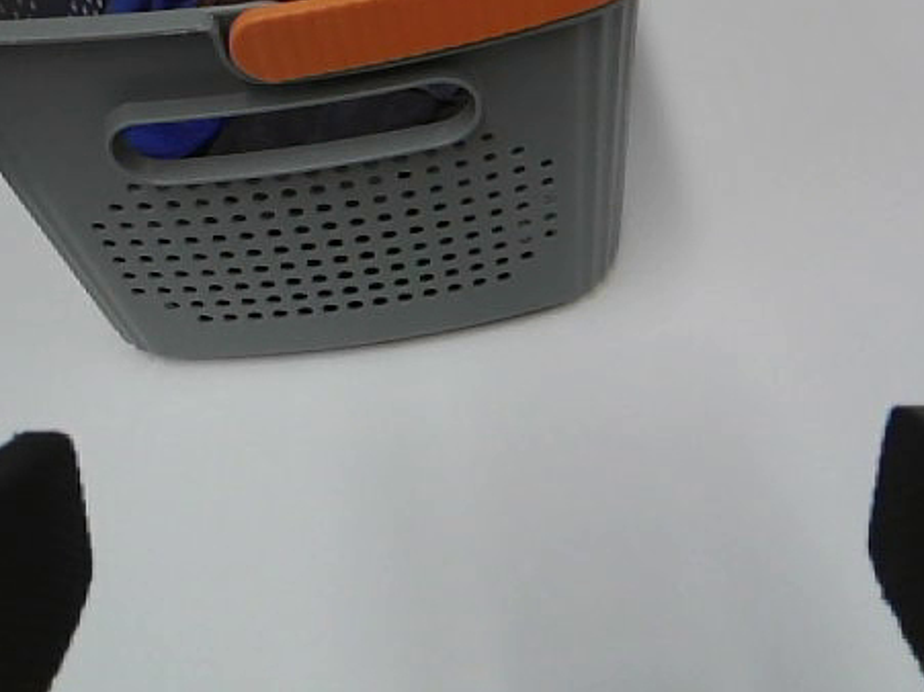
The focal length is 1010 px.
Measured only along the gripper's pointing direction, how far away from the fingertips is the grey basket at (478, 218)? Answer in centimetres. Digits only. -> 25.4
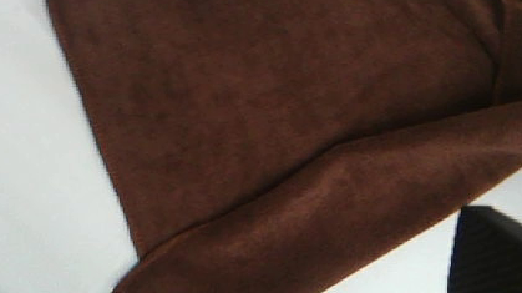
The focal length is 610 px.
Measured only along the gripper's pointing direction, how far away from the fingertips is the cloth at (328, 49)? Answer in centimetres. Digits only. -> 25.6
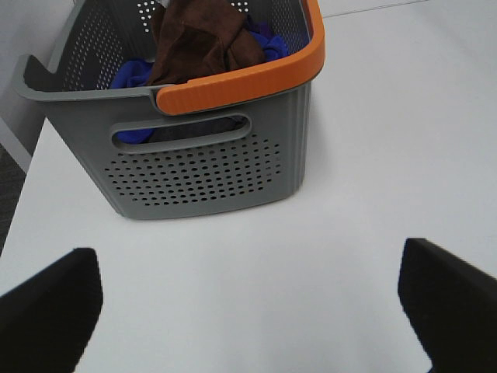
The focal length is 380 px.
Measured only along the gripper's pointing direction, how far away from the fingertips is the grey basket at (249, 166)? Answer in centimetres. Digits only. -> 25.4
